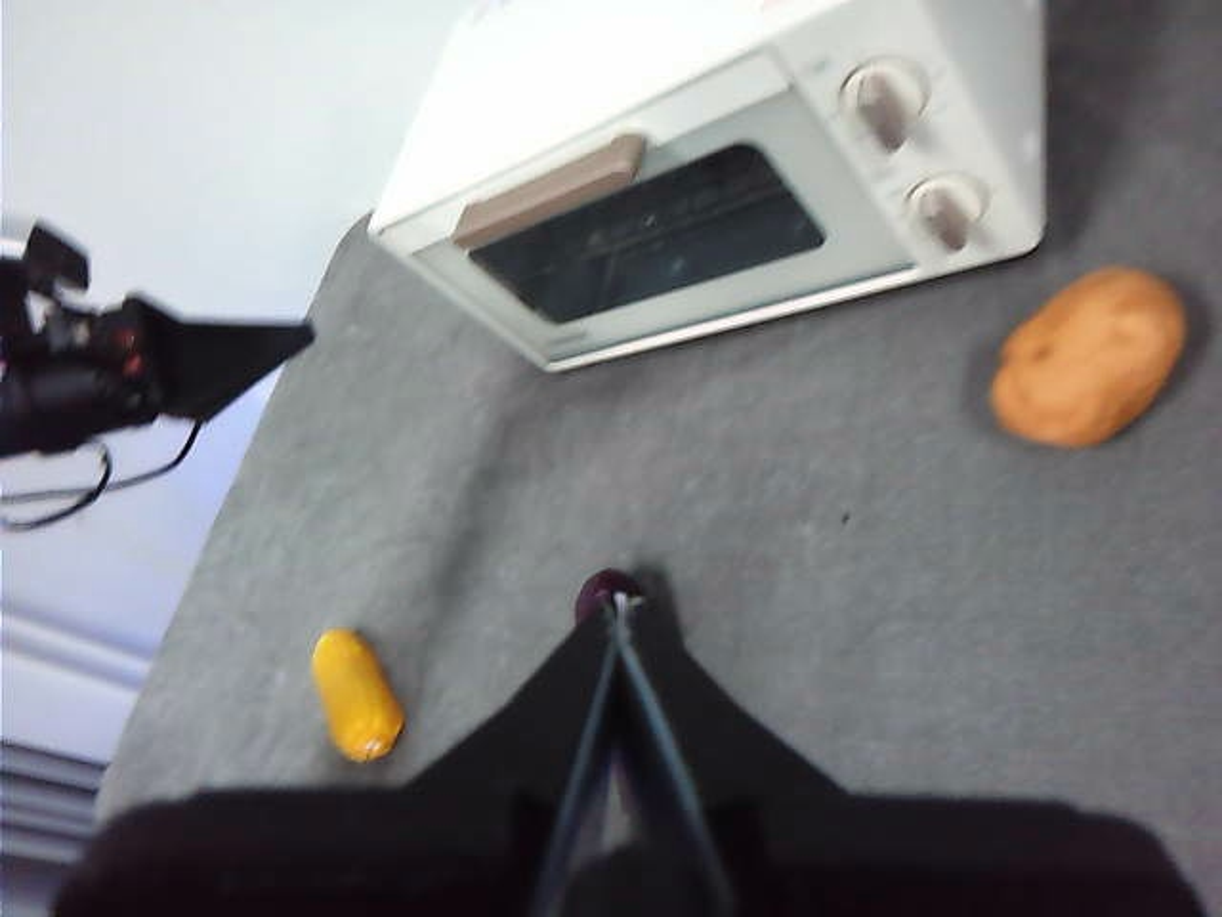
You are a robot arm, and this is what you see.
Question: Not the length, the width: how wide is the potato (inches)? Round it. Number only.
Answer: 3

